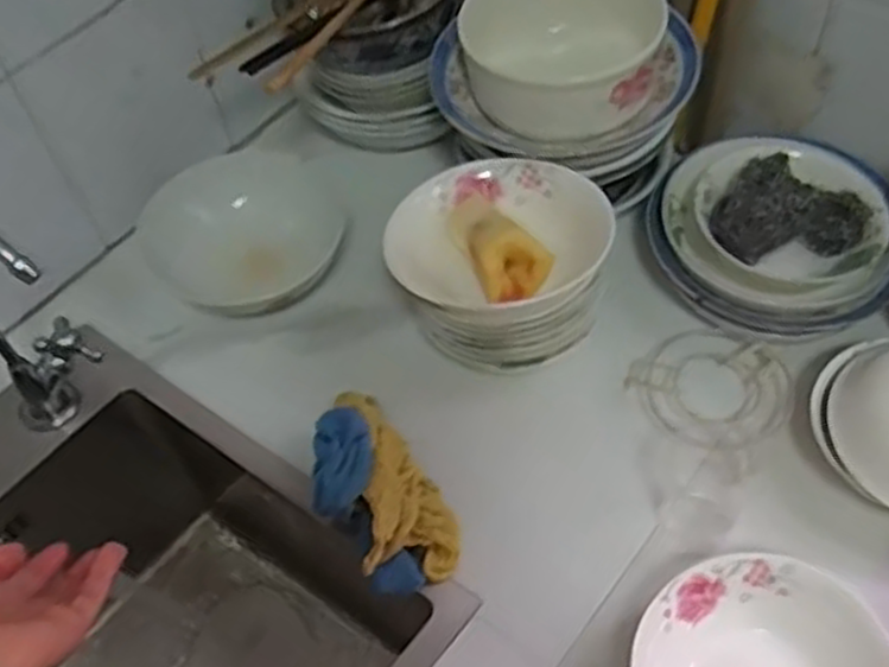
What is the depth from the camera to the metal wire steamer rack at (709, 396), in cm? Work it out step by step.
Edges: (624, 386), (793, 387)
True span across the line of sight ≈ 12.3 cm
Apparent span = √((793 - 624)² + (387 - 386)²) = 169 px
Focal length ≈ 920 px
Distance = focal length × true span / apparent span = 920 × 12.3 / 169 = 67.0 cm
